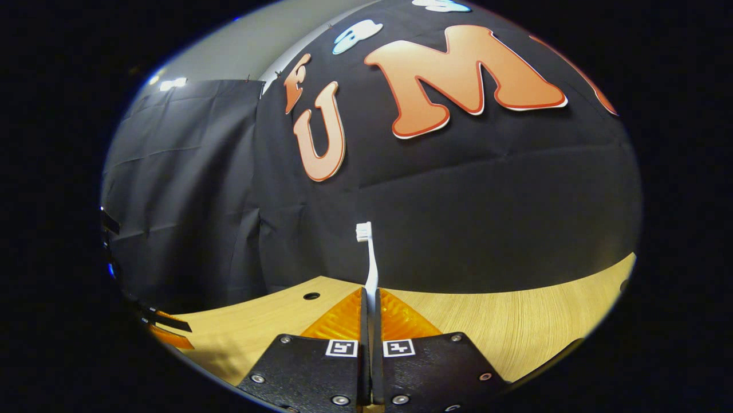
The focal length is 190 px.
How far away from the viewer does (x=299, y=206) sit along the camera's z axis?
60.9cm

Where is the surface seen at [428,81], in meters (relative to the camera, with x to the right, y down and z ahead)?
(0.116, -0.283, 0.252)

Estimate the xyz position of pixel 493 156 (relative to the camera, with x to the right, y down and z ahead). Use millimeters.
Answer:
(200, -101, 232)

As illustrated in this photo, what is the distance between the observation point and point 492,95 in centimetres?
19.1

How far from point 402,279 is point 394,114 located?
0.41 meters

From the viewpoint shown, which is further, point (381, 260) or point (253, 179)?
point (253, 179)

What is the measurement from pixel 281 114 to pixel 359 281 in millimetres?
770

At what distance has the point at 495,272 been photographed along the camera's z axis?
0.863 feet

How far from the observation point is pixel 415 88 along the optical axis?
0.899 ft

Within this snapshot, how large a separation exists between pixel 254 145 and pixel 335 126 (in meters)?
0.59

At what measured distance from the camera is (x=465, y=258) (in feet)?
0.98

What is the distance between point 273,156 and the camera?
0.66m

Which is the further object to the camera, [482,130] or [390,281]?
[390,281]

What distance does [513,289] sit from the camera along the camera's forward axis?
23.8 cm

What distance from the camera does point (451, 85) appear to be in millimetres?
229

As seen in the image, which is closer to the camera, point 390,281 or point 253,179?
point 390,281

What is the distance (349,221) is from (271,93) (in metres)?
0.84

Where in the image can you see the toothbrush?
[372, 278]
